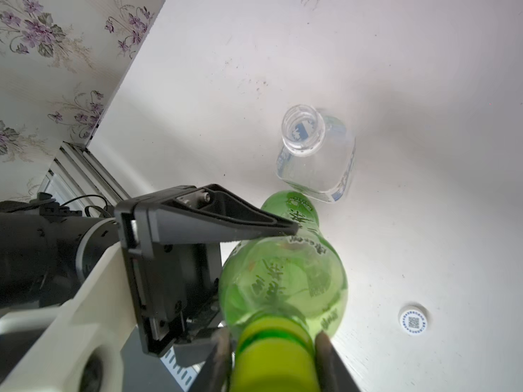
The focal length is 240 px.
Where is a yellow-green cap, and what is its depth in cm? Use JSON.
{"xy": [274, 391], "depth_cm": 6.9}
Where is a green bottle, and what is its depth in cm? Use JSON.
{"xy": [283, 276], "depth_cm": 11.4}
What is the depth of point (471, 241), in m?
0.28
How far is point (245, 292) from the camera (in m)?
0.12
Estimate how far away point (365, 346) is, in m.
0.31
